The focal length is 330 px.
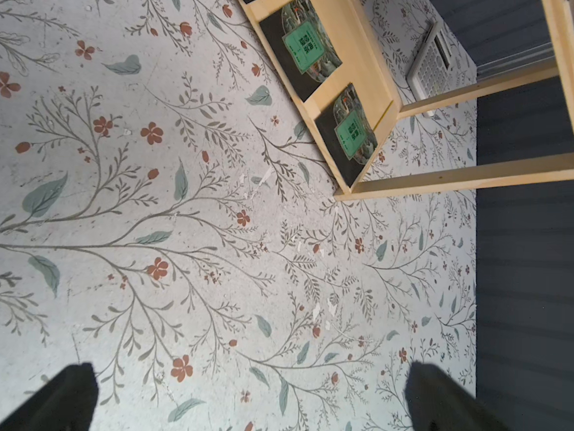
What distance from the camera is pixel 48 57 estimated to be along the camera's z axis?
192 mm

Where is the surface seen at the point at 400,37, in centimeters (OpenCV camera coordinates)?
(17.6, -26.5, 53.2)

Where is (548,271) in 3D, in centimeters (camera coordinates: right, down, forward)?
(45.9, 8.9, 66.0)

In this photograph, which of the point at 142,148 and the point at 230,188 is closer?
the point at 142,148

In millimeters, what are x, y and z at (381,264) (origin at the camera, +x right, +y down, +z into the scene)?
(119, 58, 454)

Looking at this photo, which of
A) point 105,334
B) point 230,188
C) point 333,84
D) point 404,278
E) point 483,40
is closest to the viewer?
point 105,334

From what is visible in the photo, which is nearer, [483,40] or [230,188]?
[230,188]

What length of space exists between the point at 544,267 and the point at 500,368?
189mm

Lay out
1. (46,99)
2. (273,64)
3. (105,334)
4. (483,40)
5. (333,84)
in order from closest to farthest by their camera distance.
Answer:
(46,99) < (105,334) < (273,64) < (333,84) < (483,40)

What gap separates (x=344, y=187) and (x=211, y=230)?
16.3 centimetres

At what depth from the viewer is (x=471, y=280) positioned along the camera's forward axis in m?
0.657

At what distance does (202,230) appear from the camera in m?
0.269

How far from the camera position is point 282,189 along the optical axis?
33.6 cm

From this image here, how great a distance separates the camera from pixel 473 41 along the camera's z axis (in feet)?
2.404

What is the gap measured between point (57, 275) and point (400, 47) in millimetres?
543

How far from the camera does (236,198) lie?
295 mm

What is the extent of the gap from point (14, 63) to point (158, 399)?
231mm

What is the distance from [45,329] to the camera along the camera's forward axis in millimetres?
189

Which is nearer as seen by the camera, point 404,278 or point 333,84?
point 333,84

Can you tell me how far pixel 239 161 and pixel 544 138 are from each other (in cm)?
68.9

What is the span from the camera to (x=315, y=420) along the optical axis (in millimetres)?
351

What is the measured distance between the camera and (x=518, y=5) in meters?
0.640

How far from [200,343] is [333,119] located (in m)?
0.242
